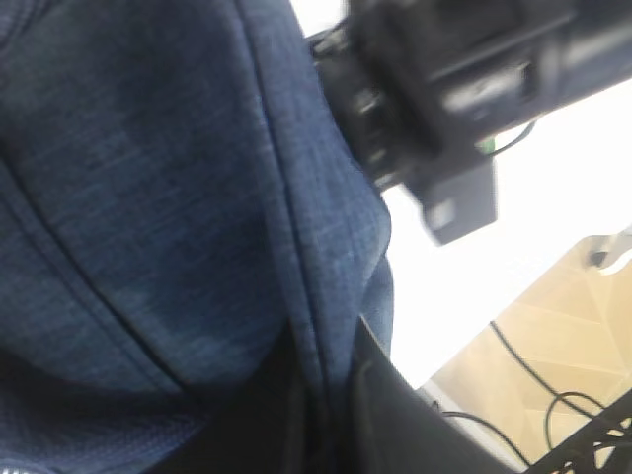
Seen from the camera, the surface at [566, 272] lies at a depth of five feet.
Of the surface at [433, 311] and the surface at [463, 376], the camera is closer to the surface at [433, 311].
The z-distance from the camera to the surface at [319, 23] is one foot.
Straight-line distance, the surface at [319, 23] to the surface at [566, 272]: five feet.
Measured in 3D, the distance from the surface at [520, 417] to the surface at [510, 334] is one foot.
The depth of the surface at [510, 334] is five feet.
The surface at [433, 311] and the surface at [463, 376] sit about four feet from each other.
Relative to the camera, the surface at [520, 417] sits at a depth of five feet.
